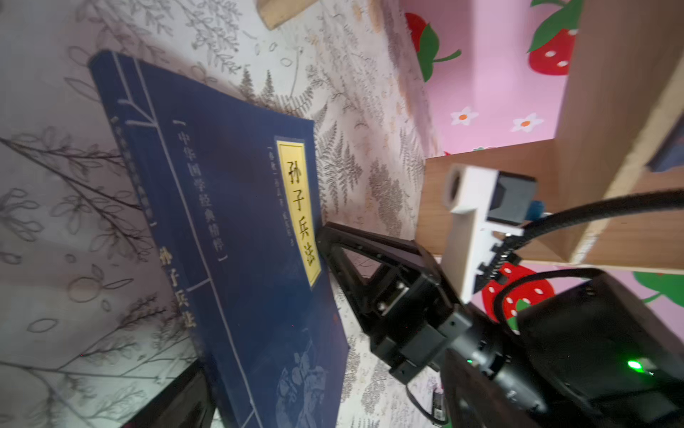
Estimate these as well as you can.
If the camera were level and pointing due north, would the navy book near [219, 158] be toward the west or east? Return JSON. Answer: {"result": "west"}
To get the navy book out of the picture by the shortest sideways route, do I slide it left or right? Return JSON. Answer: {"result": "left"}
